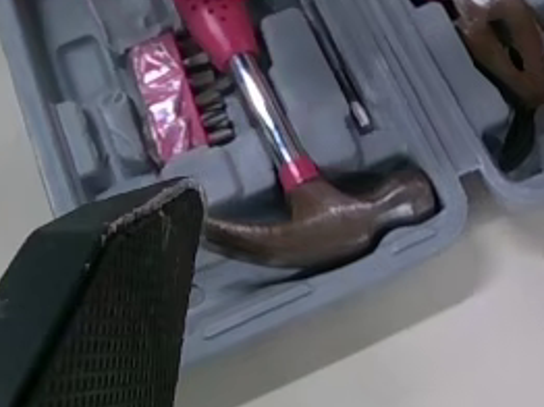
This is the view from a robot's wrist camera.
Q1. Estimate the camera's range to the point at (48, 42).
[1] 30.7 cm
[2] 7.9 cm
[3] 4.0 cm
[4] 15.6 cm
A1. 1

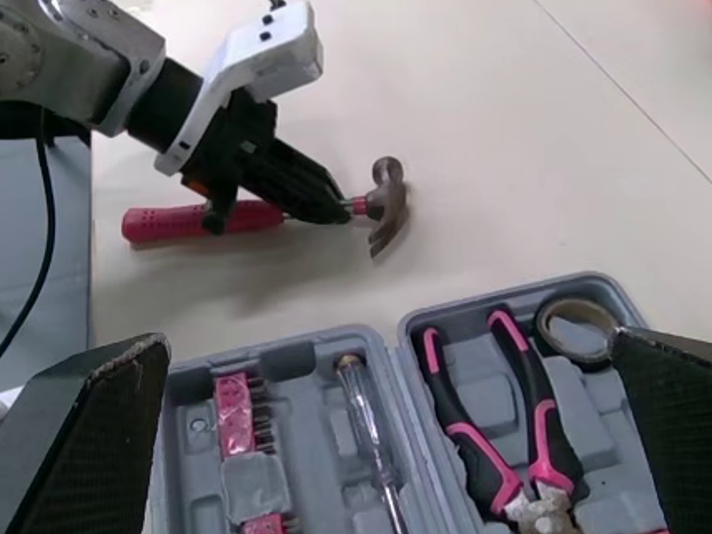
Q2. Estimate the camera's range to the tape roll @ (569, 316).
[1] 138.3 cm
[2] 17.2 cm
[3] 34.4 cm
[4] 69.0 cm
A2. 3

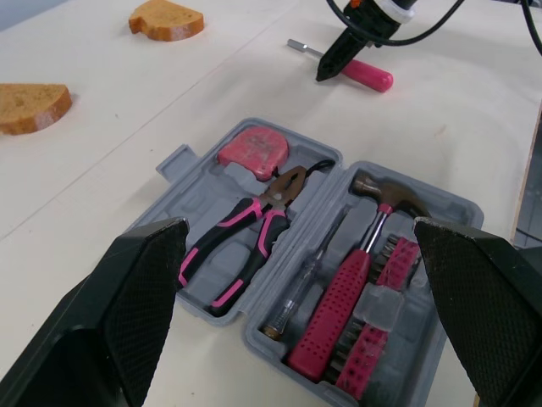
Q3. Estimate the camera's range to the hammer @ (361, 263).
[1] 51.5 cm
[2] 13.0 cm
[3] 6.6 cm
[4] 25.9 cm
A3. 4

